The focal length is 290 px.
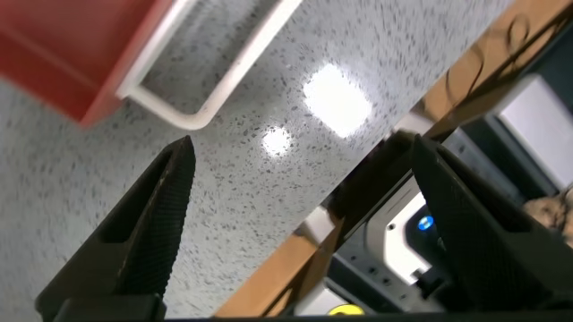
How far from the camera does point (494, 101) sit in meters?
0.302

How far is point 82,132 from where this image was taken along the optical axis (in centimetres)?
21.0

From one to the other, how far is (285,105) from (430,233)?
10.01 inches

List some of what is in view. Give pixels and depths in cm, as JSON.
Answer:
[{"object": "white loop handle", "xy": [206, 85], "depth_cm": 21.4}]

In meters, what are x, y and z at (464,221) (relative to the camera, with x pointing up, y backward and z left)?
(-0.019, -0.088, -0.056)

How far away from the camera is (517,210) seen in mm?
80

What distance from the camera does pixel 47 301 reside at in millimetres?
61

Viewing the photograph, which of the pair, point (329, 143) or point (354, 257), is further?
point (354, 257)

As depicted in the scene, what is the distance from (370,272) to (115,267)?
0.346 metres

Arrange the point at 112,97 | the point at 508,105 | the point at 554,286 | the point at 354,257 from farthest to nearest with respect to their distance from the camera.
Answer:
the point at 354,257
the point at 508,105
the point at 112,97
the point at 554,286

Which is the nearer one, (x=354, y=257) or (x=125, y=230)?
(x=125, y=230)

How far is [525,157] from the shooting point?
1.035ft

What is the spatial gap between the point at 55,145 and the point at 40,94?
3.11 inches

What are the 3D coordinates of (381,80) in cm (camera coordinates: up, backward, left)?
(6.6, -23.7, -8.3)

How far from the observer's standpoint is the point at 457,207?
0.091m

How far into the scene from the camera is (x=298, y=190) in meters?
0.257

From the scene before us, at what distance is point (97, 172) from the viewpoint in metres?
0.221

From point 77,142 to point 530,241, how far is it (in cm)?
25.7
